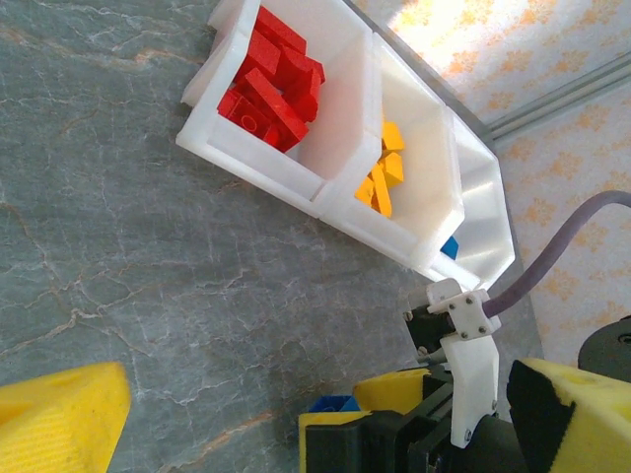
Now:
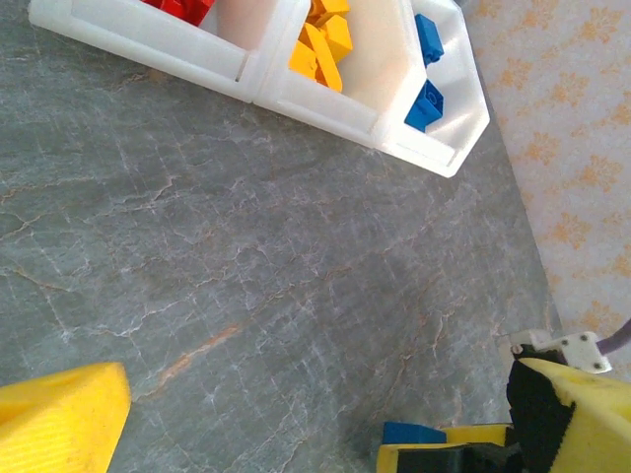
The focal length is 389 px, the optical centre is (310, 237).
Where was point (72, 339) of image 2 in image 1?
[143, 399]
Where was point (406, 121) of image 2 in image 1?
[442, 250]
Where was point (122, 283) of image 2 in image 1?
[190, 356]
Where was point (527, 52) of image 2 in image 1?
[553, 196]
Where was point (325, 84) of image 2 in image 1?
[378, 210]
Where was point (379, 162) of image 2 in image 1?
[411, 278]
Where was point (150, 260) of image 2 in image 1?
[214, 340]
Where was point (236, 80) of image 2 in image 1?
[310, 200]
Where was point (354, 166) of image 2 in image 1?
[389, 279]
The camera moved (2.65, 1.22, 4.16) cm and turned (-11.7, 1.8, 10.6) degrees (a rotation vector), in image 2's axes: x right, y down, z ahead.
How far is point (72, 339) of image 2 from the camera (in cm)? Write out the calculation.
In image 1: (143, 399)
Lens distortion: small
Without the rotation = (143, 399) rotated by (11.7, -1.8, -10.6) degrees = (164, 341)
Parallax in x = 164 - 72 = 92 px
Pixels from centre = 164 - 310 = -146 px
Depth = (focal length * move right - pixels from centre * move ahead) / parallax = (389 * 2.65 - (-146) * 4.16) / 92 = (1030.85 - (-607.36)) / 92 = 1638.21 / 92 = 17.8 cm
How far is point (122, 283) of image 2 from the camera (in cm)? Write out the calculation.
In image 1: (190, 356)
Lens distortion: small
Without the rotation = (190, 356) rotated by (11.7, -1.8, -10.6) degrees = (198, 294)
Parallax in x = 198 - 122 = 76 px
Pixels from centre = 198 - 310 = -112 px
Depth = (focal length * move right - pixels from centre * move ahead) / parallax = (389 * 2.65 - (-112) * 4.16) / 76 = (1030.85 - (-465.92)) / 76 = 1496.77 / 76 = 19.7 cm
